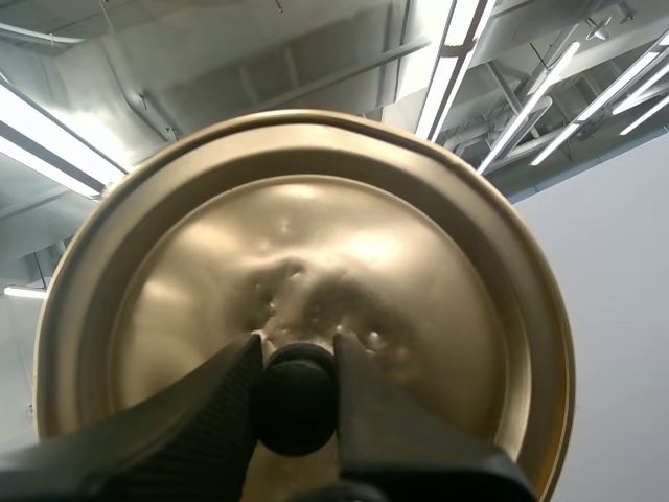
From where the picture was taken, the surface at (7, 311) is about 3.128m away.
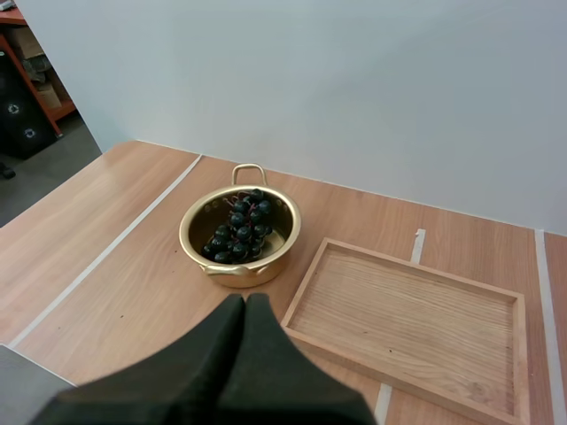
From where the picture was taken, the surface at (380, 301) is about 0.439m away.
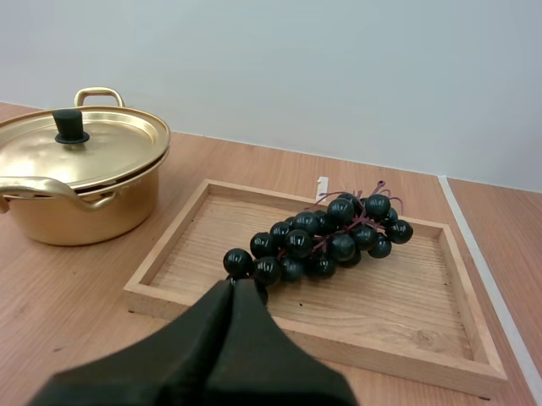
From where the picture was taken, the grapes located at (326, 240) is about 0.259m away.
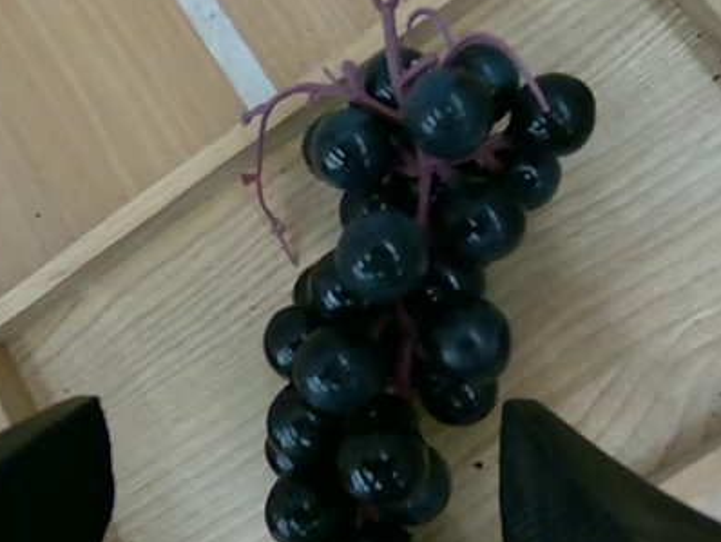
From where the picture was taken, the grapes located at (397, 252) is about 0.155m away.
